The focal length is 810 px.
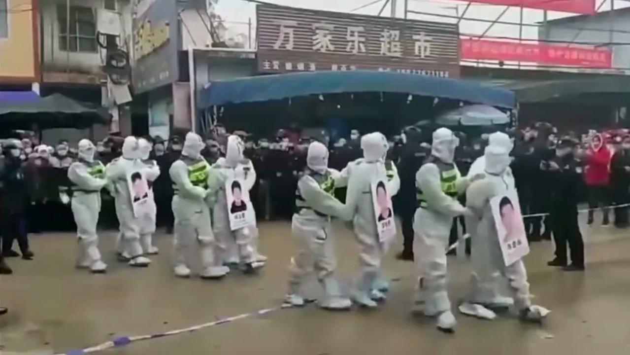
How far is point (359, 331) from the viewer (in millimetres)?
6047

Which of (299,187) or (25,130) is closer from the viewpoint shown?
(299,187)

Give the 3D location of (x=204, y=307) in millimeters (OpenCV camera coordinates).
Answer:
(-936, 1101, 6856)

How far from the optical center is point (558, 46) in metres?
17.3

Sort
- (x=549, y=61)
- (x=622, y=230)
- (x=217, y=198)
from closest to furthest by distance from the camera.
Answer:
1. (x=217, y=198)
2. (x=622, y=230)
3. (x=549, y=61)

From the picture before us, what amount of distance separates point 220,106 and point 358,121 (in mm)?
2172

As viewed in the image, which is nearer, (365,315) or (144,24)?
(365,315)

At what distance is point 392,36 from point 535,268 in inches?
271

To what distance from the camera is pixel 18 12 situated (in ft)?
47.7

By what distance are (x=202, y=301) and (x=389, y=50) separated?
8331 millimetres

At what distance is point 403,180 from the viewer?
9015 millimetres

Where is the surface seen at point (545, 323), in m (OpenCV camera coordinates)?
(1.75, 1.11, 6.16)

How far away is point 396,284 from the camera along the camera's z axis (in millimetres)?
7777

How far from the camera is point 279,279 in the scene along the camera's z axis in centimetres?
809

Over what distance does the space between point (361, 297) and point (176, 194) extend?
2451 millimetres

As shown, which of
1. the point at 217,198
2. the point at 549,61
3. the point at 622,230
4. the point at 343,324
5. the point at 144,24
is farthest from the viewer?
the point at 549,61

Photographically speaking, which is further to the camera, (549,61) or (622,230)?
(549,61)

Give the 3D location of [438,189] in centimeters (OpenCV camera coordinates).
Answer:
(90, 9, 593)

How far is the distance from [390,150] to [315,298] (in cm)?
336

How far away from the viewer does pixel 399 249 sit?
375 inches

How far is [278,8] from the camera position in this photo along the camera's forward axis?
13.6m

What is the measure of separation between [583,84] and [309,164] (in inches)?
333

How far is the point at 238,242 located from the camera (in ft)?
27.4
